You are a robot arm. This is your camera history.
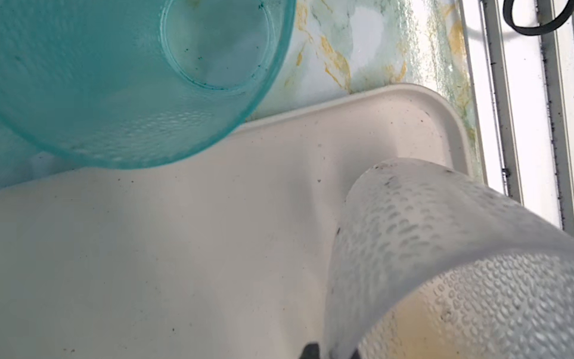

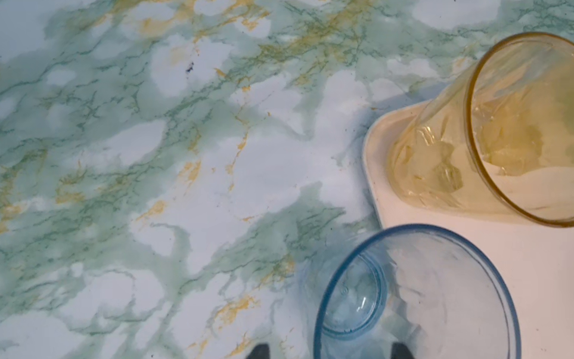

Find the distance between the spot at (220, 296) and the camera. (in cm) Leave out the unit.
28.4
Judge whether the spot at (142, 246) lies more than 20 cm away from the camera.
Yes
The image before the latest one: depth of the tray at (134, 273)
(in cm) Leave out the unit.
22.4
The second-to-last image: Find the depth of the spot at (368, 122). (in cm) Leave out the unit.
20.6
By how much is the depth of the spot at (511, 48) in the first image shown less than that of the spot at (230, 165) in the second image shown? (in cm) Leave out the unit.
9.7
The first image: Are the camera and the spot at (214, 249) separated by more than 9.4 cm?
Yes
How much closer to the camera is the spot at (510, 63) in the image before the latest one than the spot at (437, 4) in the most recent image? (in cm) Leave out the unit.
12.9
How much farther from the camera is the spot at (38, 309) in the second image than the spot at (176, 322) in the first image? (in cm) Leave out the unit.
4.1
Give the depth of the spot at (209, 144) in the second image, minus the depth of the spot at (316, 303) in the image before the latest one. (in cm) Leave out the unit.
6.6
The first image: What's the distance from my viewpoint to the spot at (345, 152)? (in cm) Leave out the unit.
20.9
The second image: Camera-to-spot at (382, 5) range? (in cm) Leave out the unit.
32.1
